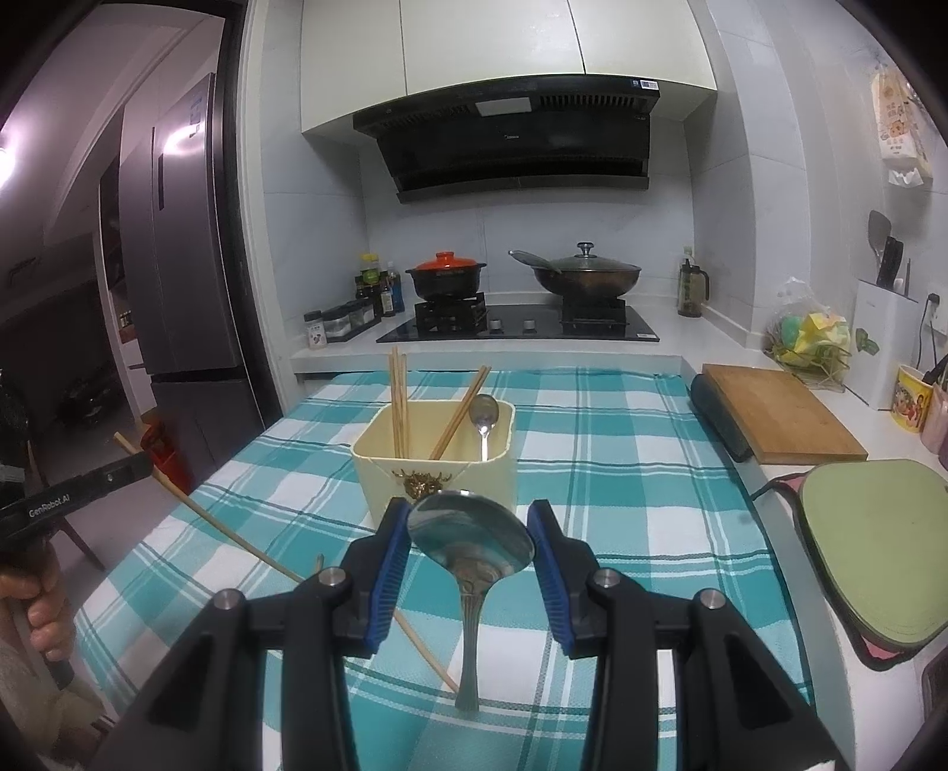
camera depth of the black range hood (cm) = 84.6
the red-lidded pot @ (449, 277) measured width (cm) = 19.8
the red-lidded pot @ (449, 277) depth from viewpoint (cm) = 99.4
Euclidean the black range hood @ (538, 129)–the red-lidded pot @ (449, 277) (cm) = 55.8
